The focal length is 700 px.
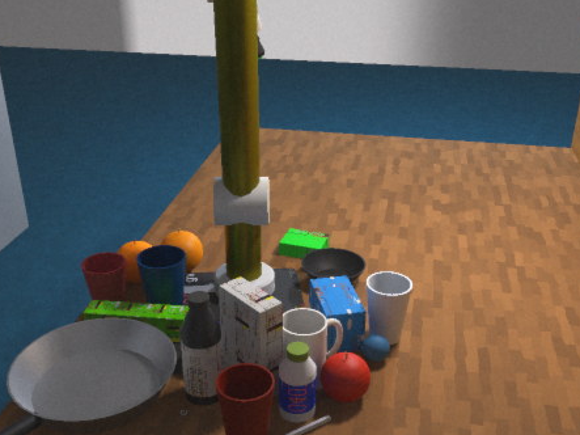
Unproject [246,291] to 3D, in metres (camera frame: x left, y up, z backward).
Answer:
(0.061, -0.104, -0.977)

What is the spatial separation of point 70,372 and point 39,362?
48mm

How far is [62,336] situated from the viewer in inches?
42.77

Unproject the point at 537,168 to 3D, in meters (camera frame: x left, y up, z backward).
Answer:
(-0.648, 0.128, -1.831)

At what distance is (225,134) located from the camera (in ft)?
3.651

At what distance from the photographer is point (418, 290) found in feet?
4.209

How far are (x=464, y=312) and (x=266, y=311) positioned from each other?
0.441 metres

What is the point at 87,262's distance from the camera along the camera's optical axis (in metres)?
1.217

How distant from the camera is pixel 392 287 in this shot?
1.146 meters

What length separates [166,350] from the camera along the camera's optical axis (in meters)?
1.056

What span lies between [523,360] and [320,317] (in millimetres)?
340

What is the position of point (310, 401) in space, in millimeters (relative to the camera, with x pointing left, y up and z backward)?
(-29, -255, -959)

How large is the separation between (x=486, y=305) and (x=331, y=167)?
0.705 meters

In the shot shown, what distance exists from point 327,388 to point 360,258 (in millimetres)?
385

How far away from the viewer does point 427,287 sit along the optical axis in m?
1.291

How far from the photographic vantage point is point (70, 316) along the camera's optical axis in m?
2.276

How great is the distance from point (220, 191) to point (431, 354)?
43.4cm

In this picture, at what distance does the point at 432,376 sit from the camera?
1058 millimetres
